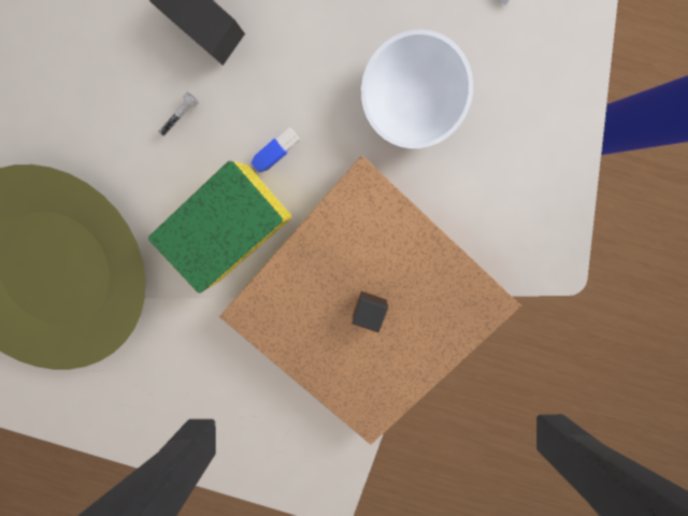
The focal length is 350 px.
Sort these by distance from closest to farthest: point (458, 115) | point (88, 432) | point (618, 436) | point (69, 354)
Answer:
point (458, 115)
point (69, 354)
point (88, 432)
point (618, 436)

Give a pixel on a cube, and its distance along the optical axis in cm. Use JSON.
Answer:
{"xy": [370, 312], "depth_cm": 26.3}

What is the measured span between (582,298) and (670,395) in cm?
40.8

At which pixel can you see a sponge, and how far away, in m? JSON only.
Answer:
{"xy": [219, 226], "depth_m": 0.266}

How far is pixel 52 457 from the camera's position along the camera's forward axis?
1.18 meters

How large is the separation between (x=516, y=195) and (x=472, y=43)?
0.405 feet

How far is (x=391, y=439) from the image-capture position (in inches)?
43.31

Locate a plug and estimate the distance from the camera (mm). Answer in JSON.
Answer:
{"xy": [274, 151], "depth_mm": 282}

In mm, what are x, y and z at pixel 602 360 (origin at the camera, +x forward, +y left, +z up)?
(1020, -752, -299)

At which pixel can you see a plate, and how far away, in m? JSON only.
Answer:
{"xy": [65, 270], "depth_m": 0.318}

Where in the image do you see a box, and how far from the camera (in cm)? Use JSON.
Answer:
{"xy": [381, 263], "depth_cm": 27.8}

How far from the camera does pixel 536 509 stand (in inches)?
44.14

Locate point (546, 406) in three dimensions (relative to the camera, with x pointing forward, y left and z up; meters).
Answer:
(1.055, -0.610, -0.448)

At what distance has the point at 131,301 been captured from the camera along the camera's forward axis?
31.1 cm

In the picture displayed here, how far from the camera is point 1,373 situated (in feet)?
1.14

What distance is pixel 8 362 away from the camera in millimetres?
343

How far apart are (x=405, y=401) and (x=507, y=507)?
1171mm

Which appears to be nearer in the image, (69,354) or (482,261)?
(482,261)

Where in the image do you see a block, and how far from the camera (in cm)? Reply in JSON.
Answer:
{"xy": [204, 25], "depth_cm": 25.5}

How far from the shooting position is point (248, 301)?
289 mm

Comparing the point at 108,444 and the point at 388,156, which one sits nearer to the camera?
the point at 388,156

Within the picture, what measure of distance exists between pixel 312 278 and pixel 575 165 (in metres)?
0.23

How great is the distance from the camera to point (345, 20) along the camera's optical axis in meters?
0.27
